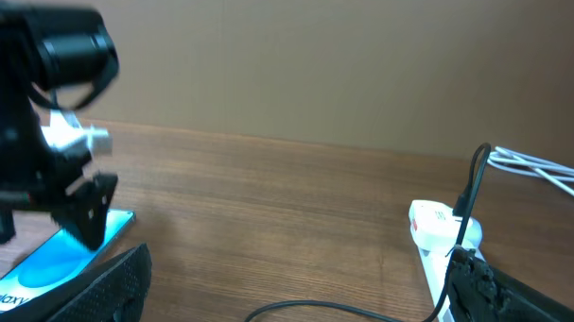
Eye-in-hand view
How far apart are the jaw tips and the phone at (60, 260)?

33.4 centimeters in a straight line.

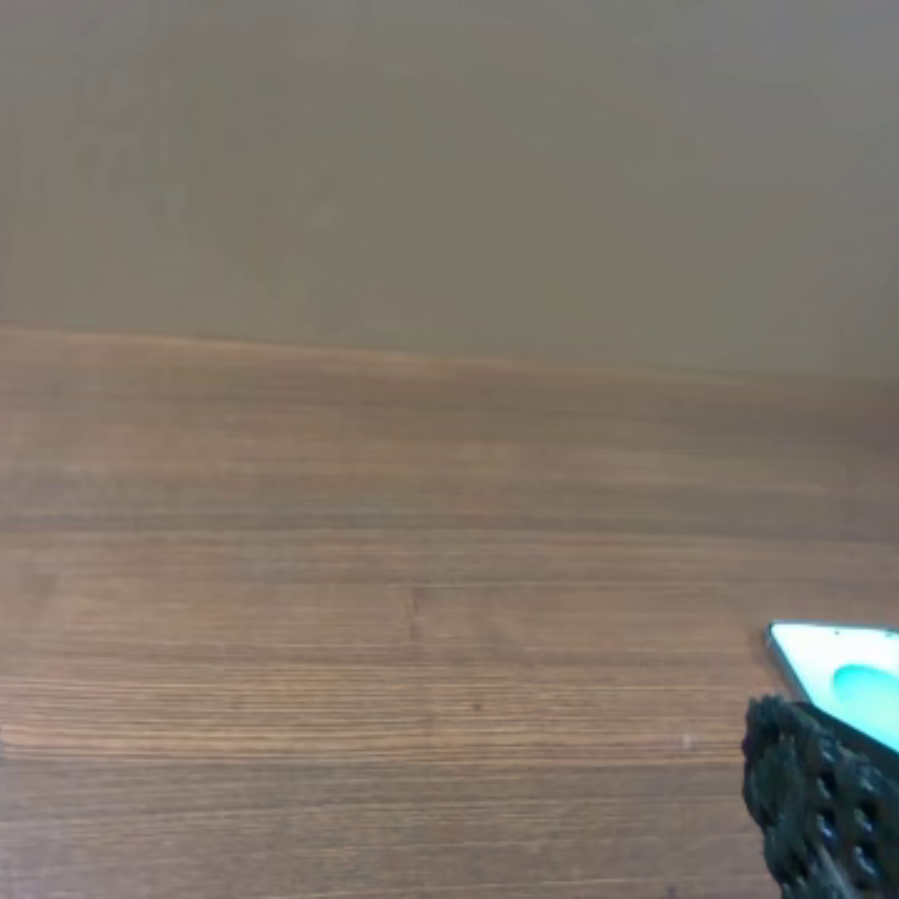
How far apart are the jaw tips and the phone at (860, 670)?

34.9 centimeters in a straight line.

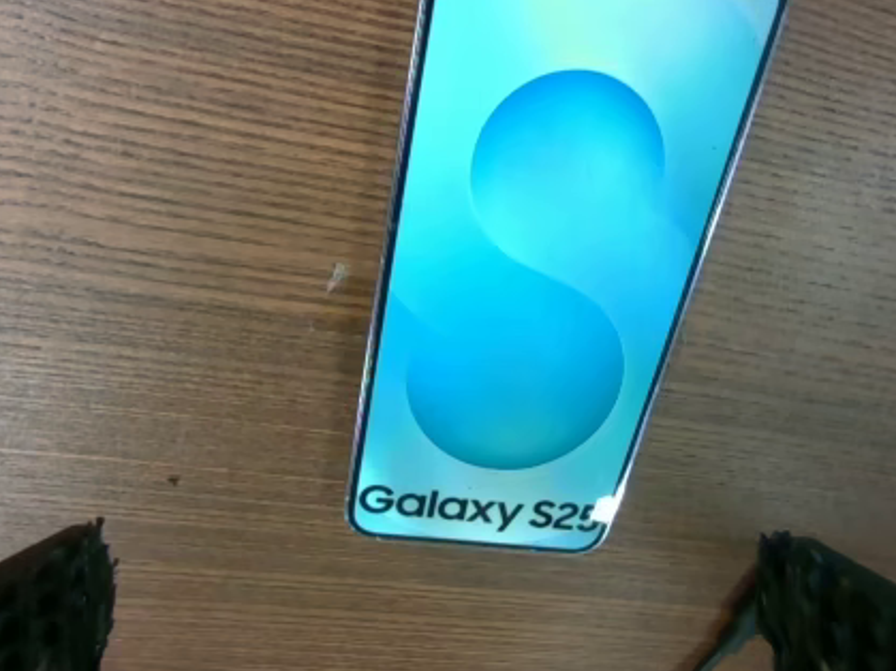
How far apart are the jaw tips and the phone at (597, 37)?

10.2 centimeters in a straight line.

